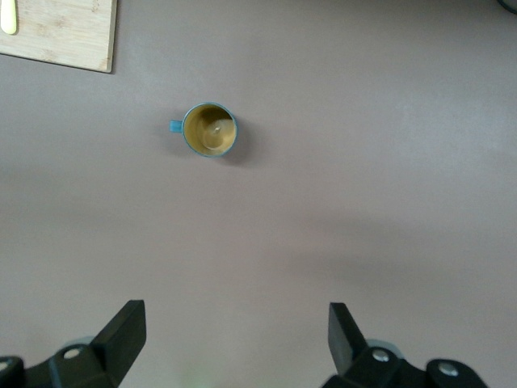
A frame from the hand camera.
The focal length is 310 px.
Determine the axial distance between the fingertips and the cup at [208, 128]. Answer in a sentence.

The cup at [208, 128] lies ahead of the gripper tips, along the gripper axis, by 0.414 metres.

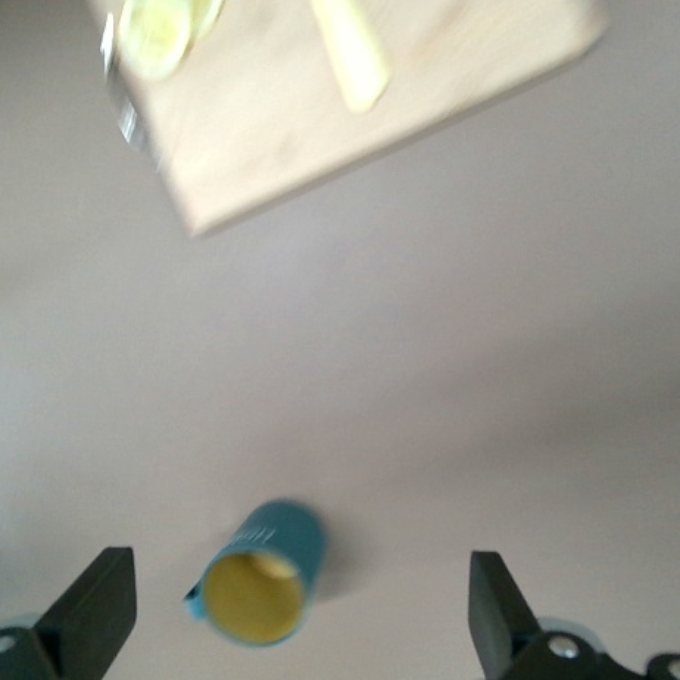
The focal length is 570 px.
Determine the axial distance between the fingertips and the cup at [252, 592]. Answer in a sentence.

The cup at [252, 592] lies ahead of the gripper tips, along the gripper axis, by 0.279 metres.

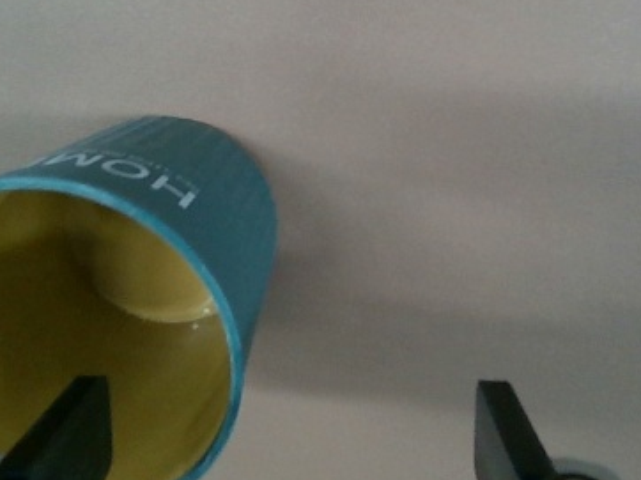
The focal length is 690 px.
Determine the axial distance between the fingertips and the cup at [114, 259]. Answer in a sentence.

The cup at [114, 259] lies ahead of the gripper tips, along the gripper axis, by 0.073 metres.

